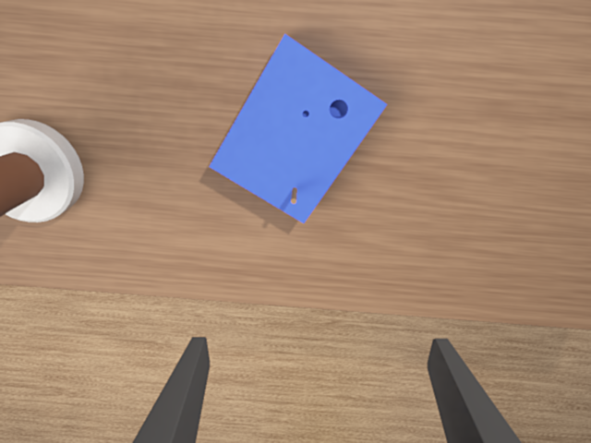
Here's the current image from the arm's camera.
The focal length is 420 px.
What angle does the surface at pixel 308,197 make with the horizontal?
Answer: Approx. 0°
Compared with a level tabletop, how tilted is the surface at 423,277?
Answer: Approx. 0°
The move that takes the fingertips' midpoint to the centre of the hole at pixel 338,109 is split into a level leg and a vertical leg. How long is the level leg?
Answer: Approx. 6cm
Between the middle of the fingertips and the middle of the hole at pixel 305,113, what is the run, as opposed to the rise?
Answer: Approx. 5cm
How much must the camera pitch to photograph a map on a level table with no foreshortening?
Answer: Approx. 22°
